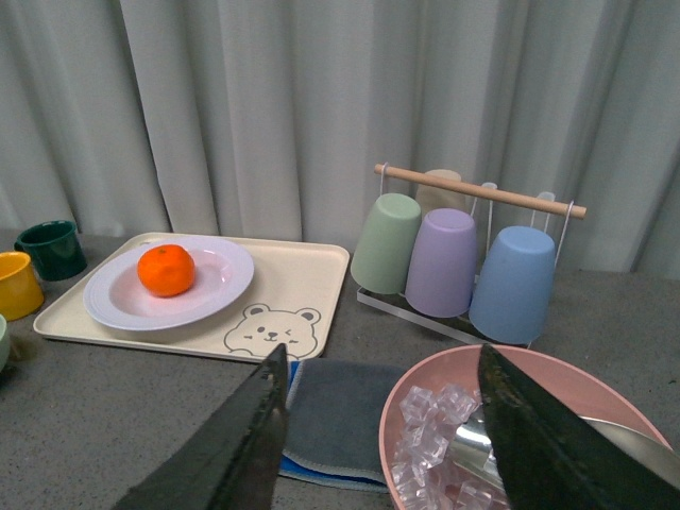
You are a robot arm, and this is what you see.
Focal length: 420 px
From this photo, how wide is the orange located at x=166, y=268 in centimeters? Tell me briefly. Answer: About 7.5 cm across.
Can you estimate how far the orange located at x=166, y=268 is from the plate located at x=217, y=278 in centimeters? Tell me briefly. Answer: Roughly 8.7 cm in a straight line.
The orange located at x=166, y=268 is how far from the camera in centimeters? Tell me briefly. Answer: 57.3 cm.
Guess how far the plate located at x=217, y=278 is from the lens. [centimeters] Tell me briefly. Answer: It's about 64.2 cm away.
